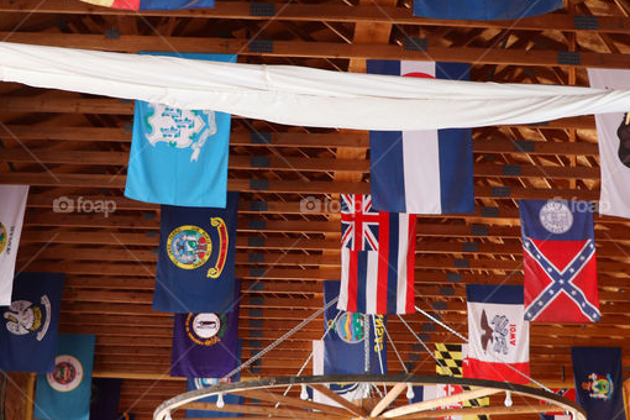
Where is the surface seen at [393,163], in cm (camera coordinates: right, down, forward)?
(70, -41, 924)

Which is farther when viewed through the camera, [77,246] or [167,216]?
[77,246]

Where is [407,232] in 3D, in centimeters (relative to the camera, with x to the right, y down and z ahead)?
(105, 26, 1172)

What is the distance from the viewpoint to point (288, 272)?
51.2 feet

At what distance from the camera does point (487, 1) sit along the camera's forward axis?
6868 millimetres

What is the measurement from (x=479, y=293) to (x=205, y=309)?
4386 millimetres

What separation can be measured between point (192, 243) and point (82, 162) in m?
1.58

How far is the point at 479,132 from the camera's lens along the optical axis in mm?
12648

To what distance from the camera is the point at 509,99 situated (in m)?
6.38

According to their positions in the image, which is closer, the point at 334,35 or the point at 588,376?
the point at 334,35

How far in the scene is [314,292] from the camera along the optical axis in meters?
16.3

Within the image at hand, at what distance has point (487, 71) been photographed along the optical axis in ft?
39.6

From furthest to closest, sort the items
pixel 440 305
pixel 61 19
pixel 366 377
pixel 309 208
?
pixel 440 305, pixel 309 208, pixel 61 19, pixel 366 377

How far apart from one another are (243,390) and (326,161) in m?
3.20

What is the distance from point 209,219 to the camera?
11648mm

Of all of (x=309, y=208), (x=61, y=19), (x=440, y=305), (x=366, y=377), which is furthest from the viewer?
(x=440, y=305)

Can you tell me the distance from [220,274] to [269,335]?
7.05 meters

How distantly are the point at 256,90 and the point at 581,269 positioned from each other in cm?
621

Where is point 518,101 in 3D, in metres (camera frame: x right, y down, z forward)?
(1.25, -0.67, 6.40)

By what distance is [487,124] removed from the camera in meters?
6.42

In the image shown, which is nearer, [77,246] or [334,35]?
[334,35]

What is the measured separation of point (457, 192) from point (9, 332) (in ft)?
24.0

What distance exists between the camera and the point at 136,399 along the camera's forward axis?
2360 cm
